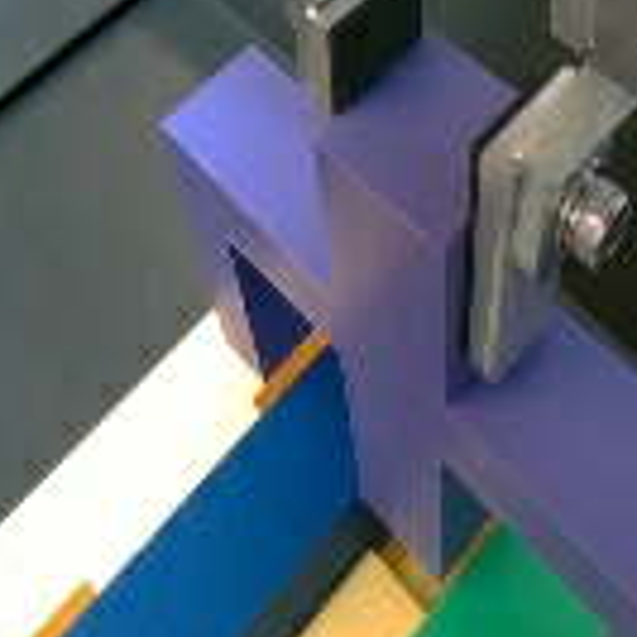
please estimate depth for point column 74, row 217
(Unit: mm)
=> 407
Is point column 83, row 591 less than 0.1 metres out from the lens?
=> No.
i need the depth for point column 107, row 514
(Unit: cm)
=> 26
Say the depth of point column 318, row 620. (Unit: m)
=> 0.22
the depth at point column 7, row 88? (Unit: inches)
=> 18
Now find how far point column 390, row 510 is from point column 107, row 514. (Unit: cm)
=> 11
